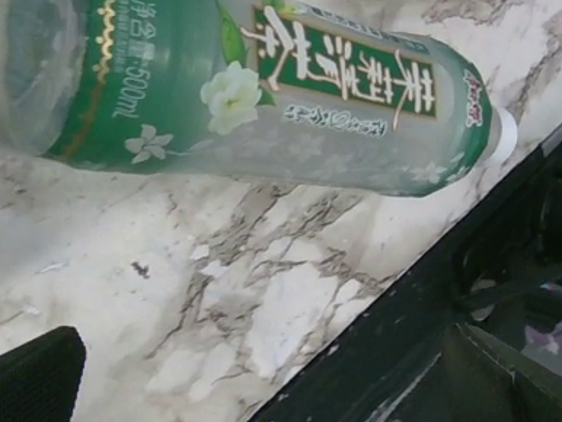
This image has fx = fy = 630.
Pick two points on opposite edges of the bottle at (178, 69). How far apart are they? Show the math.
Physical size ~ 17.1 cm
Endpoints: (8, 15), (474, 165)
Size in pixels = sqrt((474 - 8)**2 + (165 - 15)**2) = 490 px
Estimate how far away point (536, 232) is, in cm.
39.9
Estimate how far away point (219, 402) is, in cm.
27.2
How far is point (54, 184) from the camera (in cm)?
20.5
